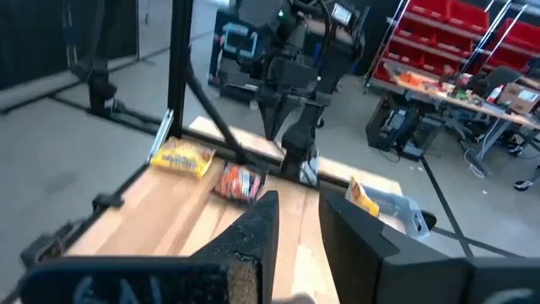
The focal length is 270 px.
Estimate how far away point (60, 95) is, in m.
2.249
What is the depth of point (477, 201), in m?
2.628
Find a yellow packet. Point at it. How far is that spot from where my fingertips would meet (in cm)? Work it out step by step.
Where the fingertips would meet: pixel (297, 200), depth ~ 10.9 cm
Yellow packet: pixel (182, 156), depth ~ 72.4 cm
Forward = object depth - fingertip depth = 72.4 - 10.9 = 61.5 cm
Right of the fingertips ~ -24.6 cm
Down from the fingertips ~ -1.1 cm
Straight-line distance = sqrt(forward**2 + right**2 + down**2) = sqrt(61.5**2 + (-24.6)**2 + (-1.1)**2) = 66.2 cm
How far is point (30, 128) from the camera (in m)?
1.857
